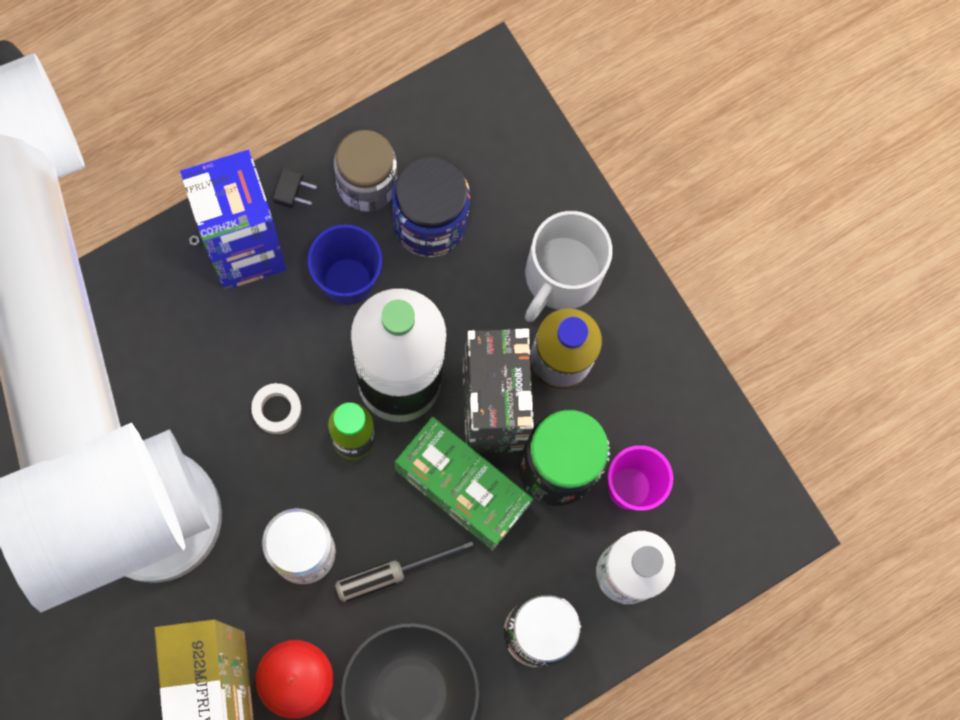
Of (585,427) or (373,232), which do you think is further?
(373,232)

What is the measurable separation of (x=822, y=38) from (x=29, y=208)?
178.8 cm

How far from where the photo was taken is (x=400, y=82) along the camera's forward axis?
182.8 centimetres

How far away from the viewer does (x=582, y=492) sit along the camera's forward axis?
1650mm

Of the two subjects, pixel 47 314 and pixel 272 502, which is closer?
pixel 47 314

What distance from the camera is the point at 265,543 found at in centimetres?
159.9

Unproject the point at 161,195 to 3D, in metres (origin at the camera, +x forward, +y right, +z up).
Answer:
(2.677, -0.518, 0.268)

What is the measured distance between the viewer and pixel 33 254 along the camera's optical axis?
51.08 inches

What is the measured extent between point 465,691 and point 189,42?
4.731ft

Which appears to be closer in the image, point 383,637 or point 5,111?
point 5,111

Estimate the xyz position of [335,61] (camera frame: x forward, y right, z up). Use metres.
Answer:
(2.736, -0.240, 0.496)

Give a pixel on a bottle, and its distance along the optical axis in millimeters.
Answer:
(565, 348), 1652 millimeters

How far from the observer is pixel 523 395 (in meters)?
1.59

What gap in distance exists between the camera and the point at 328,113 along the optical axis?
2718 millimetres

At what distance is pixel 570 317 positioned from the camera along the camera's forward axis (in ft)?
5.38

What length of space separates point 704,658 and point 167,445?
1260 millimetres

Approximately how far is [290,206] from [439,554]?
0.41 meters

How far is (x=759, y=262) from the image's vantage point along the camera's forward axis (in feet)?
8.86
